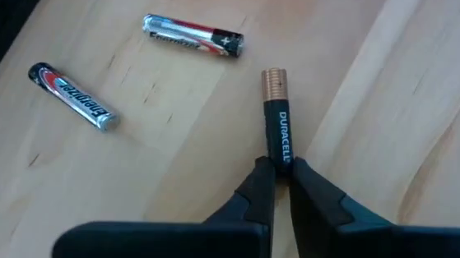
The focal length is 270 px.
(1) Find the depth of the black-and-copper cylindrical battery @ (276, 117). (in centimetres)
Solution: The camera is separated from the black-and-copper cylindrical battery @ (276, 117) by 9.3 cm.
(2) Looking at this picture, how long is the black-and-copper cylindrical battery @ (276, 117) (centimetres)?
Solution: The overall length of the black-and-copper cylindrical battery @ (276, 117) works out to 3.8 cm.
